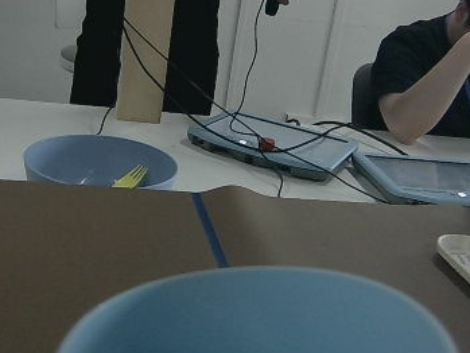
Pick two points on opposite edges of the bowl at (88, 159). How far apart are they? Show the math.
Real size ≈ 19.4 cm
Opposite edges: (24, 156), (176, 165)
Size in the image = sqrt((176 - 24)^2 + (165 - 156)^2) = 152 px
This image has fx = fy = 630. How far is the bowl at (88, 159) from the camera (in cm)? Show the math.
Depth = focal length * real size / size in the image = 630 * 19.4 / 152 = 80.4 cm
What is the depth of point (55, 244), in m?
0.553
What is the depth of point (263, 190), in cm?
102.7
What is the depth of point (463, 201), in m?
1.029
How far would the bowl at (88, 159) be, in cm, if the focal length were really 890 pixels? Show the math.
Depth = focal length * real size / size in the image = 890 * 19.4 / 152 = 113.6 cm
